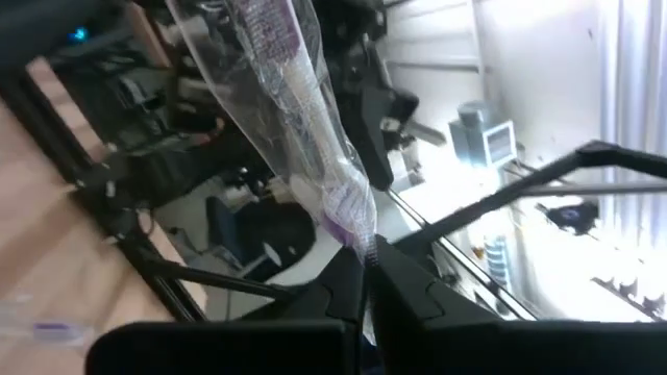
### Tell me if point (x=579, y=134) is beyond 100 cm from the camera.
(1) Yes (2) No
(1) Yes

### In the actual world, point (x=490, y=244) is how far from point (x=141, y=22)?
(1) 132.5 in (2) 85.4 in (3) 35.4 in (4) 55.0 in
(1) 132.5 in

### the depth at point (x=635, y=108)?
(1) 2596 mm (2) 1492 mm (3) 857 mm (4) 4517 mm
(2) 1492 mm

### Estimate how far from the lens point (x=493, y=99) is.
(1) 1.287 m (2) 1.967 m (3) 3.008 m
(3) 3.008 m

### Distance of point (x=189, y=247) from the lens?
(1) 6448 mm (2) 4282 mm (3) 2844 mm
(3) 2844 mm

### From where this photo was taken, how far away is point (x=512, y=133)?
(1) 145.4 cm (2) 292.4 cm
(2) 292.4 cm

